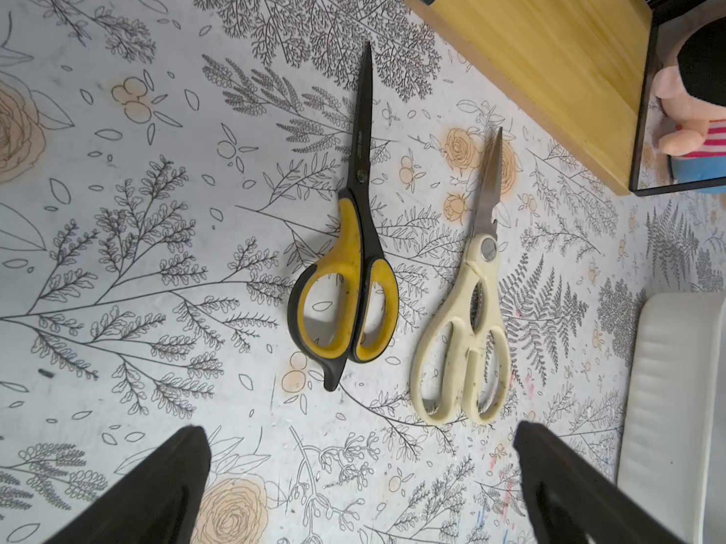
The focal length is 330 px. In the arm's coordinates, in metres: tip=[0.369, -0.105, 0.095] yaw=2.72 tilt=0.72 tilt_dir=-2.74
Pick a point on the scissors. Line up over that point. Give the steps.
Scissors: pixel (354, 259)
Where the gripper would land: (270, 363)
Gap right in the image ≈ 0.041 m
Gap up in the image ≈ 0.048 m
Image right, in the arm's axes = (cos(yaw), sin(yaw)) = (cos(2.72), sin(2.72)) = (-0.912, 0.409)
Image up, in the arm's axes = (-sin(yaw), cos(yaw)) = (-0.409, -0.912)
Move = gap right · image right + gap up · image up = 0.041 · (-0.912, 0.409) + 0.048 · (-0.409, -0.912) = (-0.057, -0.027) m
Goal = tip + move = (0.369, -0.105) + (-0.057, -0.027) = (0.312, -0.132) m
Distance to move = √((-0.057)² + (-0.027)²) = 0.063 m
Lined up already (within 0.02 m)? 0.063 ≥ 0.02, so no
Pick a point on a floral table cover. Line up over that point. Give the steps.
Floral table cover: pixel (114, 105)
Where the gripper would land: (270, 363)
Gap right in the image ≈ -0.065 m
Gap up in the image ≈ 0.107 m
Image right, in the arm's axes = (cos(yaw), sin(yaw)) = (cos(2.72), sin(2.72)) = (-0.912, 0.409)
Image up, in the arm's axes = (-sin(yaw), cos(yaw)) = (-0.409, -0.912)
Move = gap right · image right + gap up · image up = -0.065 · (-0.912, 0.409) + 0.107 · (-0.409, -0.912) = (0.016, -0.124) m
Goal = tip + move = (0.369, -0.105) + (0.016, -0.124) = (0.385, -0.229) m
Distance to move = √(0.016² + (-0.124)²) = 0.125 m
Lined up already (within 0.02 m)? 0.125 ≥ 0.02, so no
